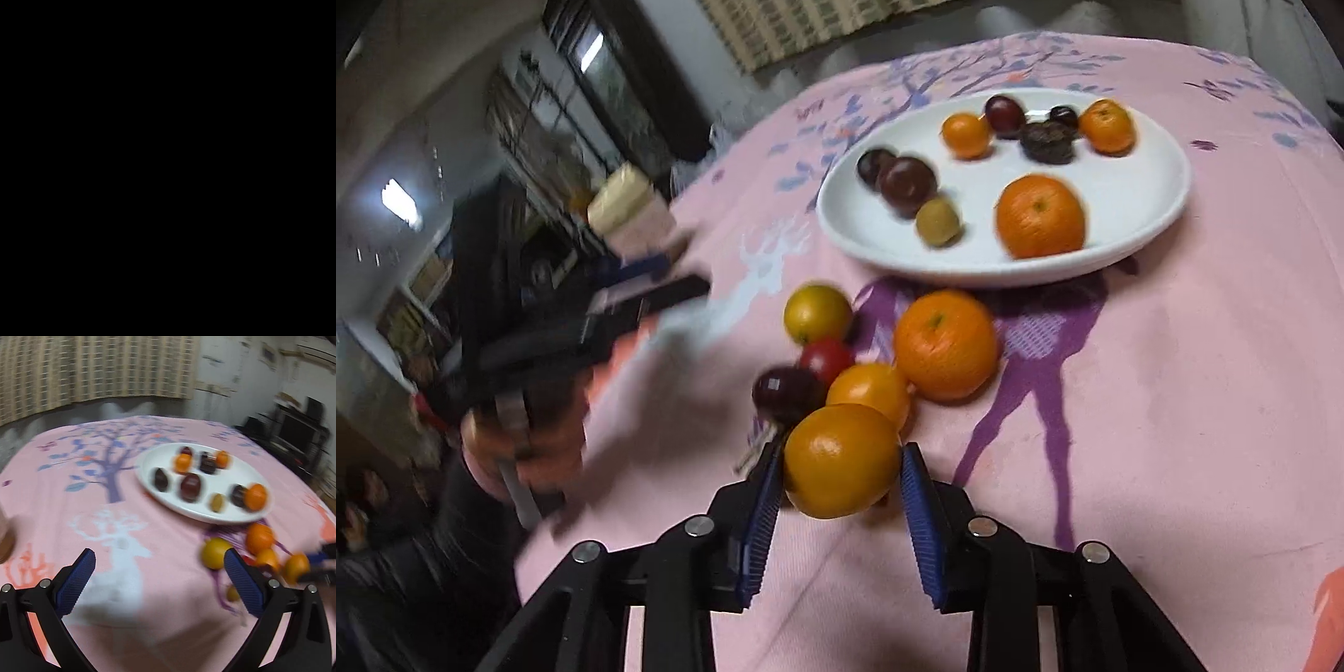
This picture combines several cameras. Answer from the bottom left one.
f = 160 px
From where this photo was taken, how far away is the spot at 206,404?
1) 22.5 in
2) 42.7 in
2
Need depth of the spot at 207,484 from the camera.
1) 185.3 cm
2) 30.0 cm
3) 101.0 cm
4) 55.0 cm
2
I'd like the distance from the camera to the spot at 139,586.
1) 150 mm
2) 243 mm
1
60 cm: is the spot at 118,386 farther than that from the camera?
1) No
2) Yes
2
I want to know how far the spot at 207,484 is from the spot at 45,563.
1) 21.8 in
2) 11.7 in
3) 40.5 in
2
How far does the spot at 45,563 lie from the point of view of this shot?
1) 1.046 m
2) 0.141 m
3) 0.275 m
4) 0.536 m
2
